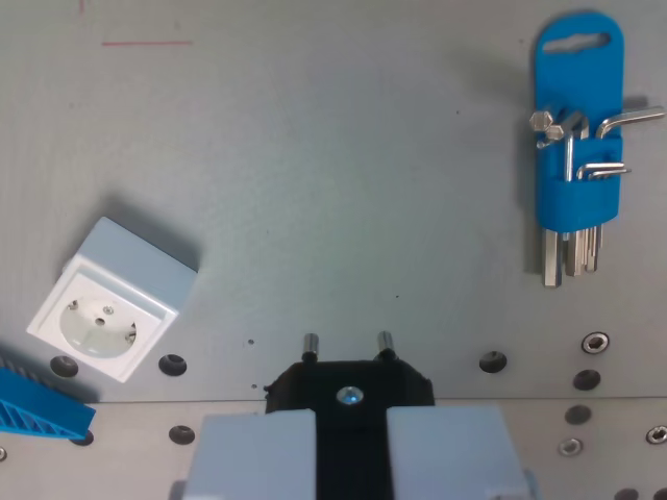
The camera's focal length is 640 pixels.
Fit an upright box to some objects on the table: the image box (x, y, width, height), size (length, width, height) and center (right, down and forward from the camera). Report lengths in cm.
- white power socket: [27, 218, 170, 164], [6.1, 5.9, 5.0], [-12.2, 2.7, 36.3] cm

